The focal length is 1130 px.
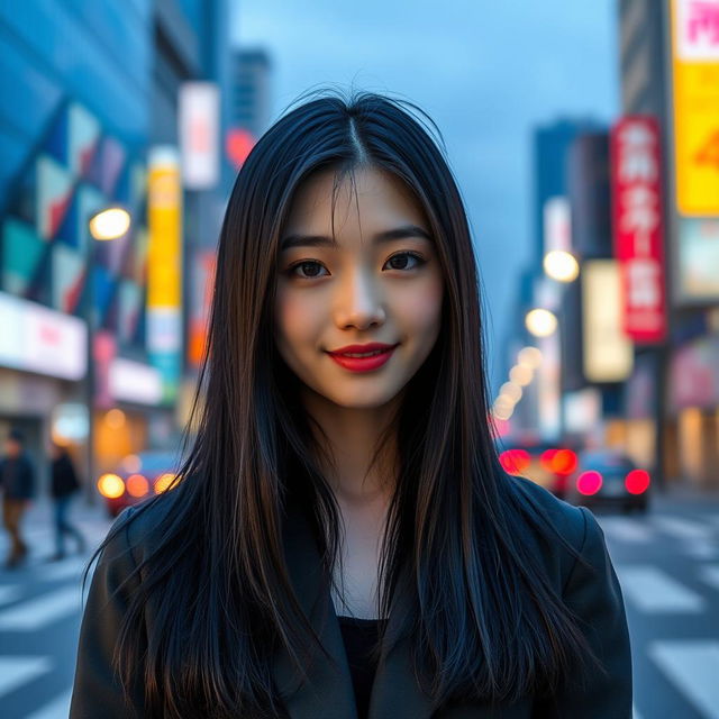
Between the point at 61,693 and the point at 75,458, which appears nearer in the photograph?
the point at 61,693

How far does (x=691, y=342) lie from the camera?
3856 centimetres

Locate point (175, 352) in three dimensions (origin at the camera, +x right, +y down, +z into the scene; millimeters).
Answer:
(-8202, -326, 50625)

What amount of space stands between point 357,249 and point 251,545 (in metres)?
0.52

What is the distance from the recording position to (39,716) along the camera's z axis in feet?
20.3

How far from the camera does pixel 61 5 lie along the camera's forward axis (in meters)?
36.6

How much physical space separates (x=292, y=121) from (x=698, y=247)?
32.1m

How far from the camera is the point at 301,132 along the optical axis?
1.94m

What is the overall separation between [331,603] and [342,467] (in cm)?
29

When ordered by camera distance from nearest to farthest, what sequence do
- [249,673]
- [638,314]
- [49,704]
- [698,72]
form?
[249,673], [49,704], [698,72], [638,314]

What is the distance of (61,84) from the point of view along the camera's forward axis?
120ft

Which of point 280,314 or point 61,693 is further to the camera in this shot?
point 61,693

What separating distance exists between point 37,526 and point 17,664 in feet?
48.1

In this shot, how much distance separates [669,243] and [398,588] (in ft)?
136

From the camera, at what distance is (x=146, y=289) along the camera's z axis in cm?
4888

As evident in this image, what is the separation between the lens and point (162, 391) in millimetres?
51656

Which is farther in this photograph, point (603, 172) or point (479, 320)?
point (603, 172)

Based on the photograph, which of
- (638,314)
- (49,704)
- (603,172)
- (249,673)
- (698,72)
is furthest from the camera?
(603,172)

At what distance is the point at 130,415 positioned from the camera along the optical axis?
48062mm

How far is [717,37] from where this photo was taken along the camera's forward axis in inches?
932

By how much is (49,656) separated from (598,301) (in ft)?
184

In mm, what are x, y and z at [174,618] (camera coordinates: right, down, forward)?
(-298, 418, 1830)

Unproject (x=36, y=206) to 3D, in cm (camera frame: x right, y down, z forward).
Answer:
(-948, -450, 3328)
